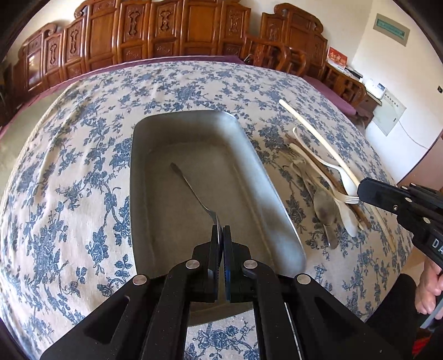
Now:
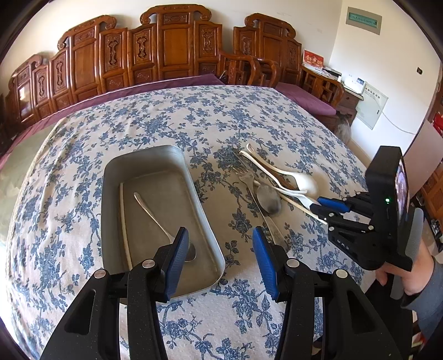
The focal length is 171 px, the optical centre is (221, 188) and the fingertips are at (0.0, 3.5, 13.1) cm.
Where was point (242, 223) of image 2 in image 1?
[296, 212]
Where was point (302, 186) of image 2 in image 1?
[345, 180]
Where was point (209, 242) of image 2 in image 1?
[266, 231]
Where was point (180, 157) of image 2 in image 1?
[231, 125]
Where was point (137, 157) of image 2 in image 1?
[174, 119]
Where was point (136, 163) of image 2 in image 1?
[172, 127]
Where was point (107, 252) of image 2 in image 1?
[133, 238]
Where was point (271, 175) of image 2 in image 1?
[314, 164]
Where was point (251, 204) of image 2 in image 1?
[302, 192]
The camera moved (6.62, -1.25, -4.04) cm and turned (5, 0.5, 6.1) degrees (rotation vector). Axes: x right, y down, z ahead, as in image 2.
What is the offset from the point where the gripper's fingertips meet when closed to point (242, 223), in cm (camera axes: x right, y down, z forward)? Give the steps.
In image 1: (296, 212)
Lens distortion: too large to triangulate
Estimated depth ≈ 23.7 cm
Right of the camera ≈ 3.1 cm
Down from the camera ≈ 5.0 cm
Offset = (right, down, depth) − fingertips = (3.1, 5.0, 23.7) − (0.0, 3.5, 13.1) = (3.1, 1.5, 10.6) cm
If I closed now, would that point be between the fingertips? no
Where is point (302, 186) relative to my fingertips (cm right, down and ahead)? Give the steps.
In image 1: (345, 180)
Lens distortion: too large to triangulate
Estimated depth ≈ 26.8 cm
Right of the camera ≈ 13.8 cm
Down from the camera ≈ -0.4 cm
Offset = (right, down, depth) − fingertips = (13.8, -0.4, 26.8) − (0.0, 3.5, 13.1) = (13.8, -3.9, 13.7) cm
If I closed now, would that point be between the fingertips? no
